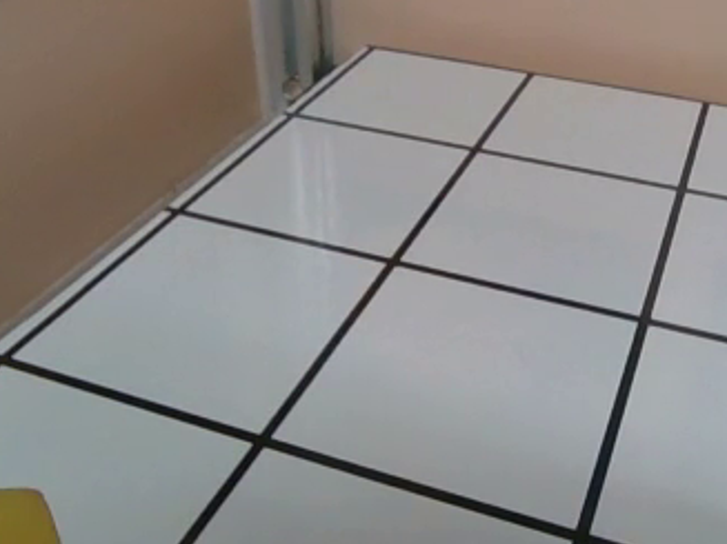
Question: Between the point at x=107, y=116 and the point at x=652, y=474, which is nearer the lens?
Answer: Going with the point at x=652, y=474.

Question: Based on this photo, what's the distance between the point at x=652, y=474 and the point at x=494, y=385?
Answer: roughly 5.9cm

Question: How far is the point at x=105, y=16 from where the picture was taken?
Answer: The point at x=105, y=16 sits about 40.4cm away.

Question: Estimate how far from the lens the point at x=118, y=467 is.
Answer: 27.4cm, roughly.

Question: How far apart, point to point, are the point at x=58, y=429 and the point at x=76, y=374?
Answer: I get 2.5cm.

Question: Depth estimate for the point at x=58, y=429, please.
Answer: Looks like 28.7cm.

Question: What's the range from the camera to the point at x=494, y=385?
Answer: About 29.2cm from the camera.

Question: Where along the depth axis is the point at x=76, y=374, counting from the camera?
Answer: 30.7cm or so.

